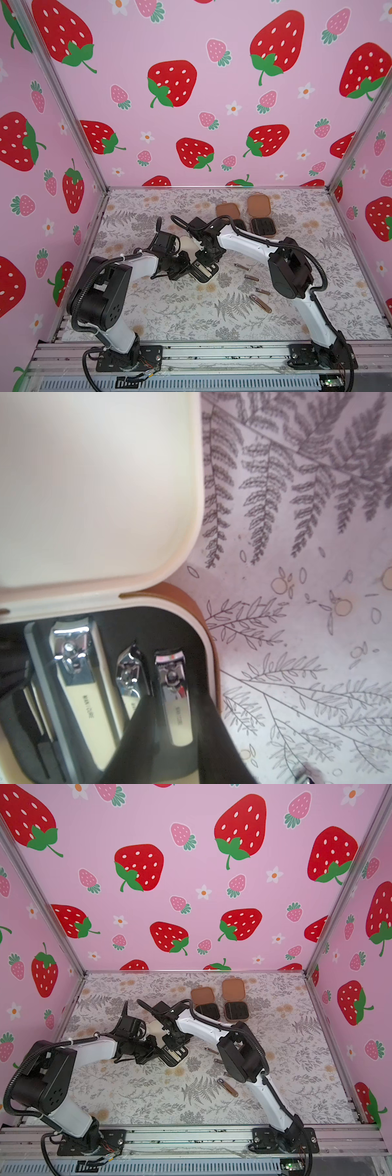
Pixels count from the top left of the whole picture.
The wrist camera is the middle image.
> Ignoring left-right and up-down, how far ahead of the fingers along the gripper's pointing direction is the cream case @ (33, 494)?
0.9 centimeters
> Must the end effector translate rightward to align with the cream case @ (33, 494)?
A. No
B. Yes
A
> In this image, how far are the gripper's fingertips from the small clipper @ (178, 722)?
0.8 centimeters
